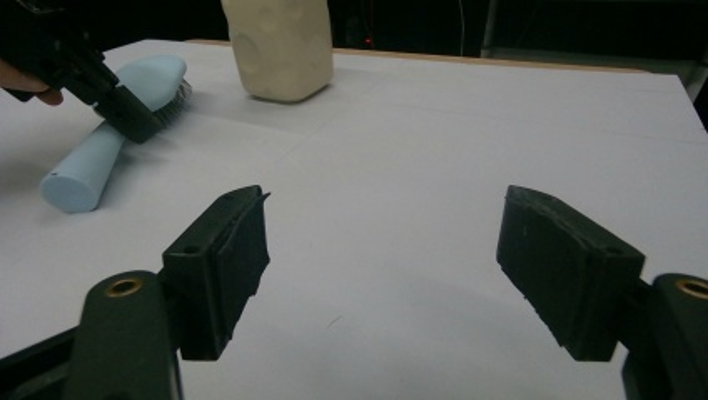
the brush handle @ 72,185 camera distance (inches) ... 8.7
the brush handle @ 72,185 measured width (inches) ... 1.2
